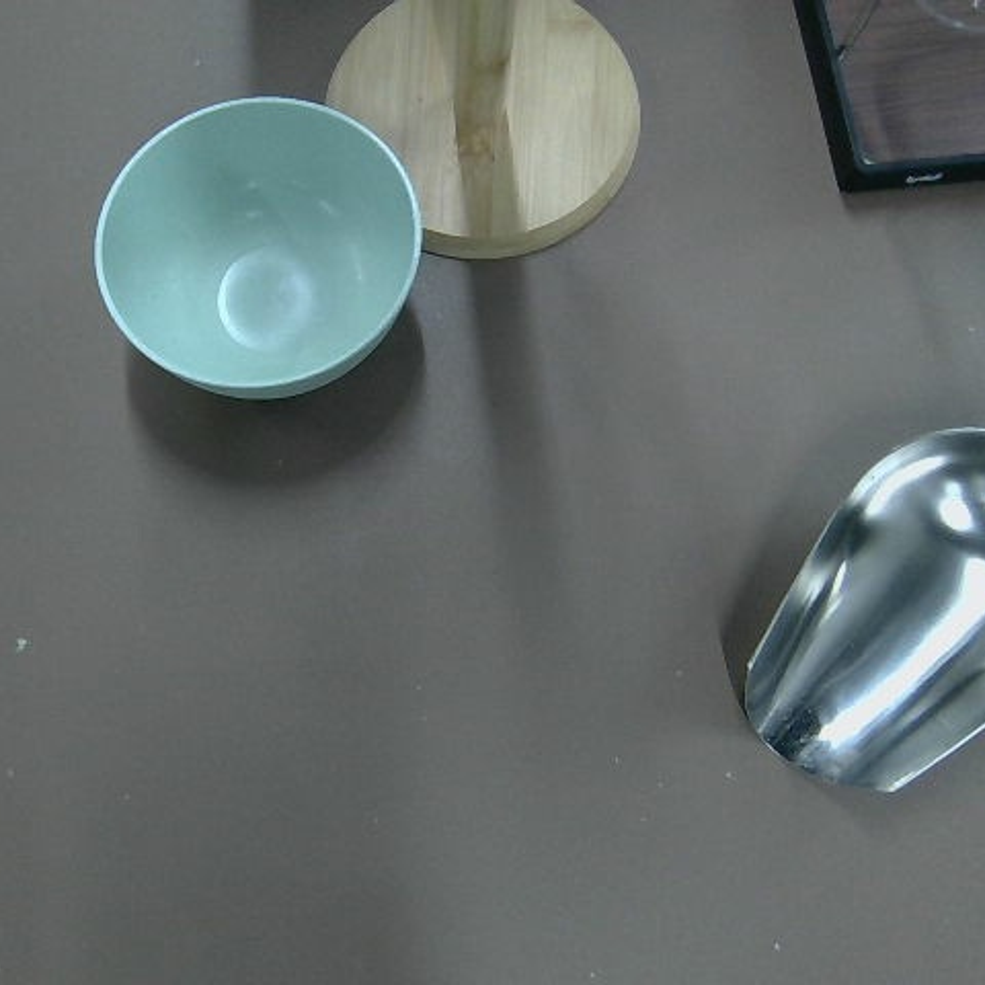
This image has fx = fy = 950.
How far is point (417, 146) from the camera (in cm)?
44.6
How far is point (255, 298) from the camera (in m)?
0.431
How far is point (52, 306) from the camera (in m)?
0.447
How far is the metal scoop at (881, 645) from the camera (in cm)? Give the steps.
Real size ~ 12.3 cm
Opposite edges: (881, 462), (881, 789)
Size in pixels = 789 - 462 = 327 px
Depth = focal length * real size / size in pixels = 950 * 12.3 / 327 = 35.7 cm
